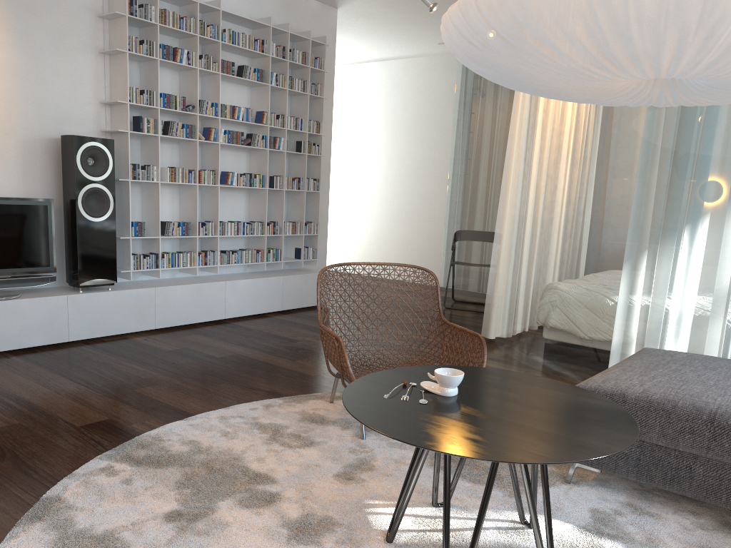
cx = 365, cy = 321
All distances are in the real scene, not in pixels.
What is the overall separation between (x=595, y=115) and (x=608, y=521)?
2.16 m

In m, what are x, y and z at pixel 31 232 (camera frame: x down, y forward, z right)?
(-0.56, 3.97, -2.10)

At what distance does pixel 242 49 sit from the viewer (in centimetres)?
500

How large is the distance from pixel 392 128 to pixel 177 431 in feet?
20.3

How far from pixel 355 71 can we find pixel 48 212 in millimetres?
5356

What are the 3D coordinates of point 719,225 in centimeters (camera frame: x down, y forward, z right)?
(-46, 303, 170)

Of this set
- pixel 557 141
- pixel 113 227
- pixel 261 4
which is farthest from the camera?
pixel 261 4

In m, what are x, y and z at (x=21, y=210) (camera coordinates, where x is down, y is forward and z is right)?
(-0.68, 3.89, -2.12)

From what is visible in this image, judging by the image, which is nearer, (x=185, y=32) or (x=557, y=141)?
(x=557, y=141)

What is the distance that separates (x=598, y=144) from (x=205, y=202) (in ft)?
10.1

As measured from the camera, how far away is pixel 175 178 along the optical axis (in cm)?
469

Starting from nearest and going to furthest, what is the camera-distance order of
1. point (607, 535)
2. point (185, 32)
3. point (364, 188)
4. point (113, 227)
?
point (607, 535), point (113, 227), point (185, 32), point (364, 188)

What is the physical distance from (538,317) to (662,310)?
67 cm

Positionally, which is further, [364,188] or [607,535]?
[364,188]

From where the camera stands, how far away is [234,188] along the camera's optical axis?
540 cm

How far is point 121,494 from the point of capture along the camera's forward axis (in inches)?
84.7

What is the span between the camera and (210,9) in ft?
15.6

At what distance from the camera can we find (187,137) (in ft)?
15.5

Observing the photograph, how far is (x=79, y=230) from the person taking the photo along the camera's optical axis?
4.07 m

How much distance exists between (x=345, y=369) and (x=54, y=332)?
7.44ft

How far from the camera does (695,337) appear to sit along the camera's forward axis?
3.15 meters

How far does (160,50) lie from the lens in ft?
14.5

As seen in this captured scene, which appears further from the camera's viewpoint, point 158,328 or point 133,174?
point 158,328
